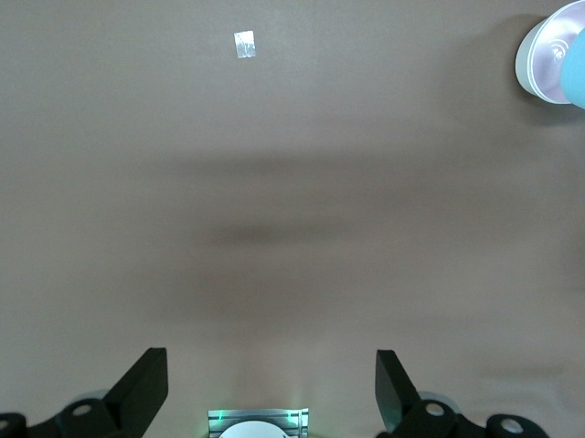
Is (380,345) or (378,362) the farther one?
(380,345)

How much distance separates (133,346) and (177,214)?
253 mm

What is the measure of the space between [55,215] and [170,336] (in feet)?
0.85

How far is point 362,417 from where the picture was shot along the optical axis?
0.67 meters

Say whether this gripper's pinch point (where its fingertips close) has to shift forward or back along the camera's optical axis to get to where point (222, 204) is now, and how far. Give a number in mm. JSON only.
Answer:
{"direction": "forward", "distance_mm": 364}

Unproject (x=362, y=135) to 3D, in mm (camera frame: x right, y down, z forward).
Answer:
(96, -125, 505)

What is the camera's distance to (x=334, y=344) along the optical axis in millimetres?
612

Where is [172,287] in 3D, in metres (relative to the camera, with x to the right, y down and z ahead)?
(-0.197, 0.104, 0.567)

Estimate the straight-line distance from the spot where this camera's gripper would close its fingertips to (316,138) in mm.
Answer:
388

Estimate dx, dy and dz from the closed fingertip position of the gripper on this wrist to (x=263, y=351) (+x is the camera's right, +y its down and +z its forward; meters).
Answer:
(-0.044, 0.161, 0.448)

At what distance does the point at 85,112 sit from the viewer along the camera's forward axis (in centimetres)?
47.6

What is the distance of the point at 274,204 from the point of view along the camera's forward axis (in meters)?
0.53

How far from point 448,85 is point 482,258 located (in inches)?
10.99

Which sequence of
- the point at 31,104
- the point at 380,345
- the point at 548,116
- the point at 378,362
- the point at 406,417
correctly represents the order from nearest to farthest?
the point at 406,417 → the point at 378,362 → the point at 31,104 → the point at 548,116 → the point at 380,345

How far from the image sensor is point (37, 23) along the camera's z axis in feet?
1.43

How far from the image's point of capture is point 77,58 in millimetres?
453

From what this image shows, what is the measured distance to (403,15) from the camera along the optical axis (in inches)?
17.88

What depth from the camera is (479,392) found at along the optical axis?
2.181 ft

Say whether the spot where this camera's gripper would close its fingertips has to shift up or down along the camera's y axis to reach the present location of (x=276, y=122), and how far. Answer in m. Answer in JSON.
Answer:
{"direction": "up", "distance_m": 0.202}

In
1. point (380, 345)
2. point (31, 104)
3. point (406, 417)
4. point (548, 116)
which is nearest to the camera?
point (406, 417)

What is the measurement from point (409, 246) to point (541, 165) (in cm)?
23.1

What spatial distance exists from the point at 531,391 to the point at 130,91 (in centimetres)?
86.0

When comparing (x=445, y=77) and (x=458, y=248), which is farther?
(x=458, y=248)

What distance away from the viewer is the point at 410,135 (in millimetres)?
508

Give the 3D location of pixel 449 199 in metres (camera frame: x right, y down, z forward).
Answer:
(0.236, -0.036, 0.541)

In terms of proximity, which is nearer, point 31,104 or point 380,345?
point 31,104

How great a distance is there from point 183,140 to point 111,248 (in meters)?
0.21
